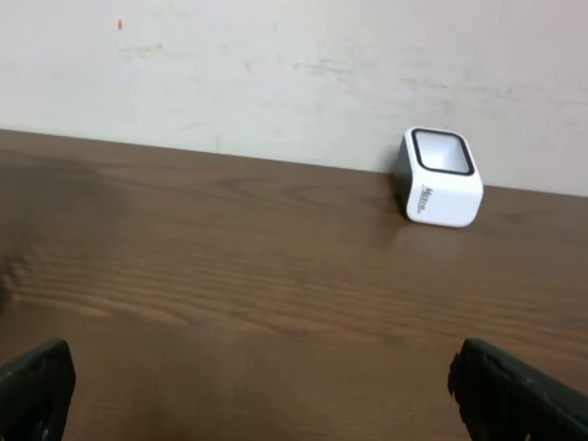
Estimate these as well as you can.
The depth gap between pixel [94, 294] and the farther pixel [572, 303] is 98 millimeters.
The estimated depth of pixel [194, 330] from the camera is 304 millimeters.
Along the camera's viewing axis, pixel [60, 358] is 88 millimeters out.
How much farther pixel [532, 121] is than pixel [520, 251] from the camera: 115 millimeters.
